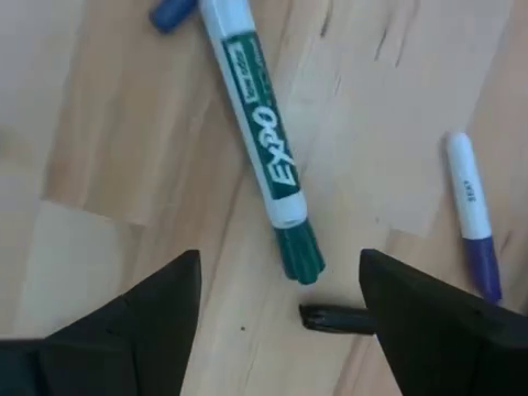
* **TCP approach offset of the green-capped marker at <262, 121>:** 4.2 centimeters.
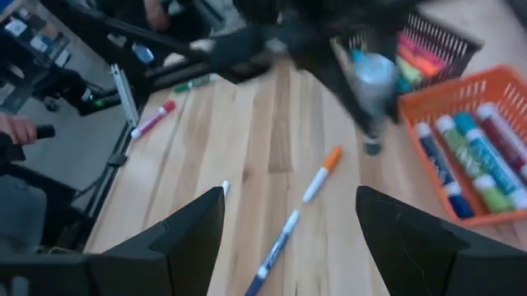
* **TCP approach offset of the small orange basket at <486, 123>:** 18.7 centimeters.
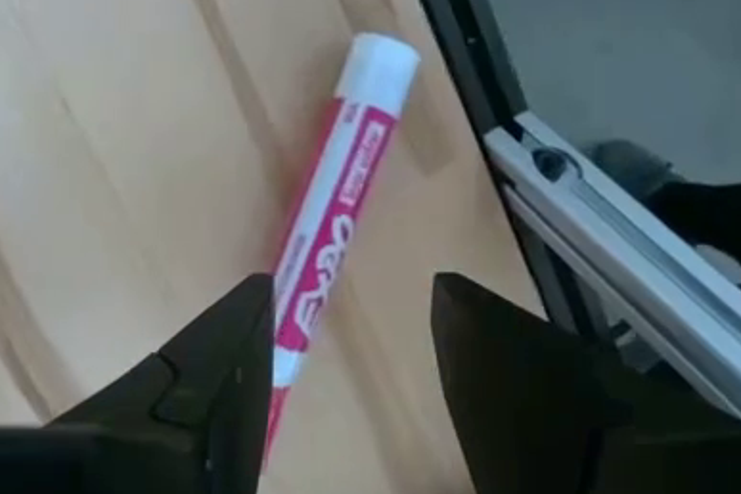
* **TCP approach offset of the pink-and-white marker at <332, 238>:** 4.6 centimeters.
